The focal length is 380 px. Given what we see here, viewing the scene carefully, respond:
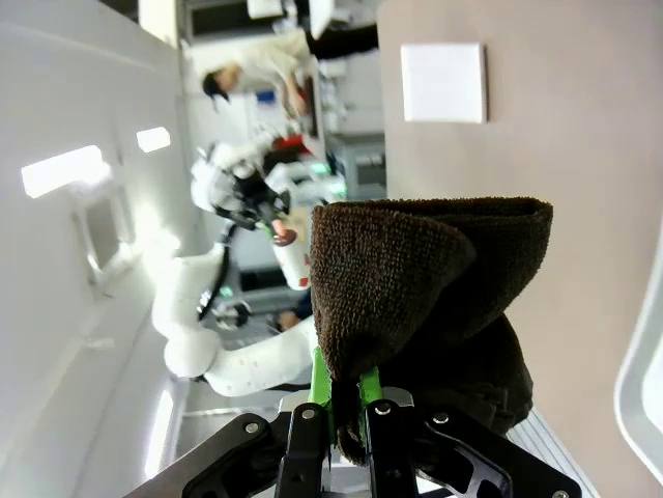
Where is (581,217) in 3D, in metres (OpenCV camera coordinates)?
(0.243, -0.039, 0.308)

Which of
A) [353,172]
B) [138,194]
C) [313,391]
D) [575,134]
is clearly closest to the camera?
[313,391]

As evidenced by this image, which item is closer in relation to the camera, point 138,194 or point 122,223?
point 122,223

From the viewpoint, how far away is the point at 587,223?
0.988 feet

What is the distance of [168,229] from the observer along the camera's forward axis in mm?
4507

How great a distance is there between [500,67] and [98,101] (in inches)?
133.71

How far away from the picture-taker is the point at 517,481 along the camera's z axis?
0.229 feet

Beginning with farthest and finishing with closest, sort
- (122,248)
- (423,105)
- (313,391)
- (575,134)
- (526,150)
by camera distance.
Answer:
(122,248)
(423,105)
(526,150)
(575,134)
(313,391)

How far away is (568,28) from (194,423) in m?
4.177

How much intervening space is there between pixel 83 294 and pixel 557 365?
278.3cm

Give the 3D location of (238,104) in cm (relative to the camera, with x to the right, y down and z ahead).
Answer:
(-138.1, -229.3, 524.9)

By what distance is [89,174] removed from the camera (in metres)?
2.525

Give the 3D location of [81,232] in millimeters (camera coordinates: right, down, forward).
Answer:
(-1839, -179, 2361)

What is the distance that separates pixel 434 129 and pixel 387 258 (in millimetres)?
580

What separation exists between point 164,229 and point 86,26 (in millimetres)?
2629

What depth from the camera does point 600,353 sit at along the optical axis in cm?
29.4

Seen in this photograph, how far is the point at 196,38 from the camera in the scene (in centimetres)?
499.1

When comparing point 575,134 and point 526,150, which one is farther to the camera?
point 526,150

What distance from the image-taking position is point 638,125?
0.215 meters

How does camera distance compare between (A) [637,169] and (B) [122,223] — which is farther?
(B) [122,223]

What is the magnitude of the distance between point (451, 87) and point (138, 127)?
161.88 inches

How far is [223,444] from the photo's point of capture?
8.9cm

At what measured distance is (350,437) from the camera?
114 millimetres
